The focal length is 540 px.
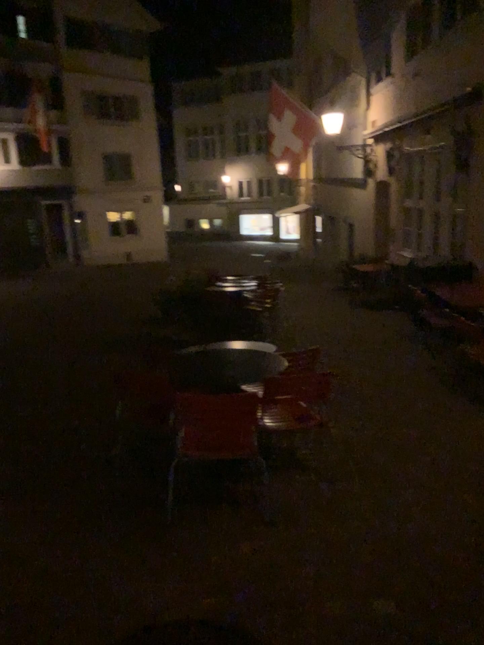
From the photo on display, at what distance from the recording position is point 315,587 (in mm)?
2342

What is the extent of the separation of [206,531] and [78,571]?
0.65 m

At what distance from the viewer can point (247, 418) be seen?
2.98 metres

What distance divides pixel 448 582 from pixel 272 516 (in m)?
0.93

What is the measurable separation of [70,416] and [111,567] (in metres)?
2.15

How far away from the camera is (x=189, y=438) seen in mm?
2986

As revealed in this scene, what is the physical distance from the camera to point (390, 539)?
8.82 ft

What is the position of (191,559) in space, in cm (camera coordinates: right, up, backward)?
(-23, -115, -255)

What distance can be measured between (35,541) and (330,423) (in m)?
2.34

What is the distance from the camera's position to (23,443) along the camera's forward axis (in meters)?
3.92

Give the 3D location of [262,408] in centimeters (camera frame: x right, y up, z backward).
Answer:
(12, -54, -316)

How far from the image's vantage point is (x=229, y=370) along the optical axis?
10.3 feet

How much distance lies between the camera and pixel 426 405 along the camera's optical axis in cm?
453

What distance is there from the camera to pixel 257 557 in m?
2.56

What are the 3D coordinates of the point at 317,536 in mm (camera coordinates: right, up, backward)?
(387, -1116, -2725)

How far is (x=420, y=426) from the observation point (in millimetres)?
4109
